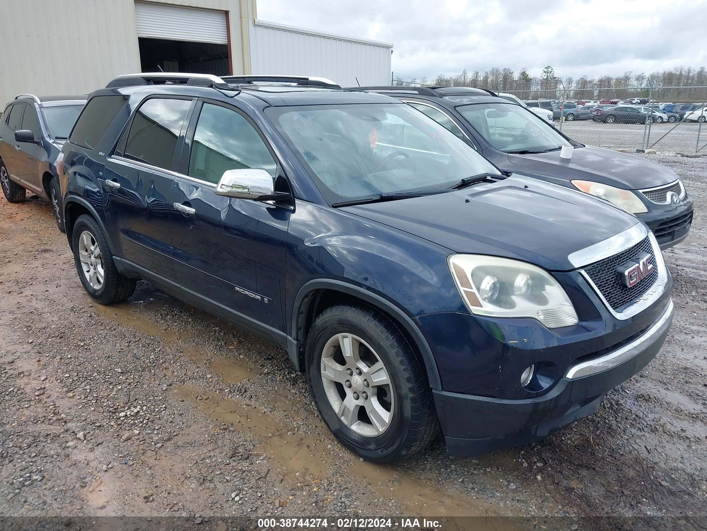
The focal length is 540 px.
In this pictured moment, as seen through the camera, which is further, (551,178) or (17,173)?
(17,173)

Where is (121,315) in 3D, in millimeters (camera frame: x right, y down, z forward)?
(-2077, 447, 4855)

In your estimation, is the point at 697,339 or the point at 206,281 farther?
the point at 697,339

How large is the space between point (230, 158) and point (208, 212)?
371 millimetres

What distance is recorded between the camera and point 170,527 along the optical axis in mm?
2469

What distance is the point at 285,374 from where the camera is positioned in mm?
3838

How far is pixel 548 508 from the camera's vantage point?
2.56 meters

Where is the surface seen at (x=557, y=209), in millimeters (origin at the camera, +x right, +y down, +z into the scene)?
(1140, -313, 3031)

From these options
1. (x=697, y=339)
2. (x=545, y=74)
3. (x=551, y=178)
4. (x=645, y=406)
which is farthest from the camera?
(x=545, y=74)

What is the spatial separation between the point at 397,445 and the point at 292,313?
0.92 meters

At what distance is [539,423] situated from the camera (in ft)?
8.02

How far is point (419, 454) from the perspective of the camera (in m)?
2.97

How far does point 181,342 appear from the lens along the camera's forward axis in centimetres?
434

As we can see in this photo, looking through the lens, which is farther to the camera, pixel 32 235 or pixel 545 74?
pixel 545 74

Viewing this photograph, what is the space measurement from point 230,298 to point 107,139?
2105 millimetres

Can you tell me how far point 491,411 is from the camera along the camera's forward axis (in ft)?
7.80

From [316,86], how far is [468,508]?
137 inches

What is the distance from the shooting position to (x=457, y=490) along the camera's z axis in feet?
8.87

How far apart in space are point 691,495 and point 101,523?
2801 millimetres

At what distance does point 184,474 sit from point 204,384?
949 mm

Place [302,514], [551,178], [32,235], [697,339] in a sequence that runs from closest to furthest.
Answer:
[302,514] < [697,339] < [551,178] < [32,235]

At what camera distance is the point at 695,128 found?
27.2 m

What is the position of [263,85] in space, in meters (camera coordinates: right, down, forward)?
(-0.69, -1.37, 4.12)
